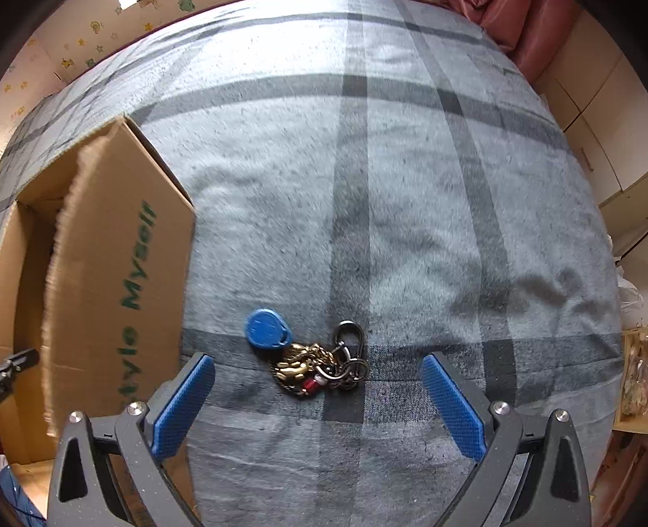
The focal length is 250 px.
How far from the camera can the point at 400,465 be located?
126 mm

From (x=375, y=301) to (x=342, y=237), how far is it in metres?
0.051

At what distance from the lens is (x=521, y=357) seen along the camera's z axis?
142 millimetres

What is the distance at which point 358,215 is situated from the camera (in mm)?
186

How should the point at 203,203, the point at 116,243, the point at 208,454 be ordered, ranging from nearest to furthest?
1. the point at 116,243
2. the point at 208,454
3. the point at 203,203

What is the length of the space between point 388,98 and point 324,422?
30.7 centimetres

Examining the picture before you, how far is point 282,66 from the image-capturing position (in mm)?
258

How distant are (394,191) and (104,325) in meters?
0.212

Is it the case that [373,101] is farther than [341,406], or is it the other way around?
[373,101]

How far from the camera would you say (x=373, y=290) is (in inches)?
6.63

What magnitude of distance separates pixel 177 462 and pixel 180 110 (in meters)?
0.371

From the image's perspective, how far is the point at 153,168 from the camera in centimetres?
12.7

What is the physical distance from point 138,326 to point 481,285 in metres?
0.231

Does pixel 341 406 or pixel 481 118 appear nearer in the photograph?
pixel 341 406

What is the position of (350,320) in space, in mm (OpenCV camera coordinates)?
(18, 38, 164)

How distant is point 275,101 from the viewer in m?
0.232

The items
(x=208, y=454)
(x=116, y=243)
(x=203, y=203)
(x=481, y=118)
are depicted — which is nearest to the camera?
(x=116, y=243)

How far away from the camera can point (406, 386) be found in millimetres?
146

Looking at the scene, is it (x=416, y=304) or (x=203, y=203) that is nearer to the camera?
(x=416, y=304)

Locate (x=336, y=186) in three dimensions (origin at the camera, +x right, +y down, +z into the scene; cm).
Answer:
(1.0, -6.1, 19.4)

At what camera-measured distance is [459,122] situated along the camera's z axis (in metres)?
0.220

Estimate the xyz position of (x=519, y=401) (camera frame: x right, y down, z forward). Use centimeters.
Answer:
(15.4, 10.3, 13.0)

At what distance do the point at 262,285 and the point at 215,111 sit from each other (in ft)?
0.711
